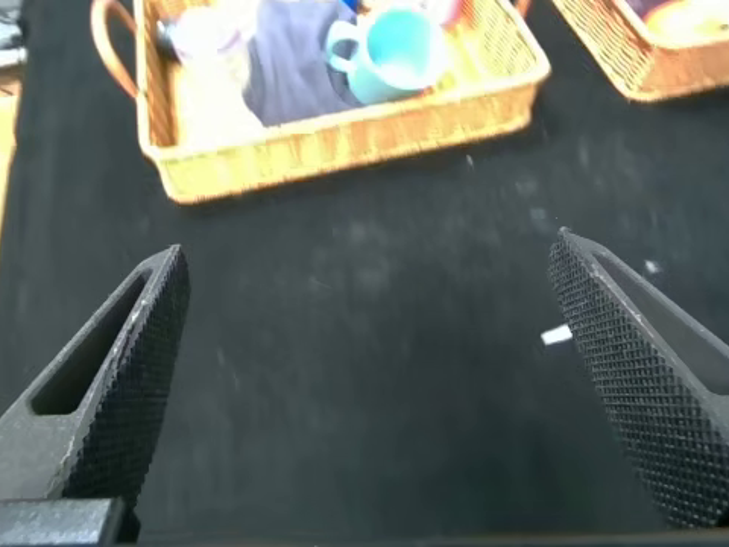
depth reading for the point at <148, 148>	436 millimetres
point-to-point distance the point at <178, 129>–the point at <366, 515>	436 millimetres
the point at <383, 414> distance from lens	382 millimetres
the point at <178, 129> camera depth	535 millimetres
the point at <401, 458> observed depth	364 millimetres
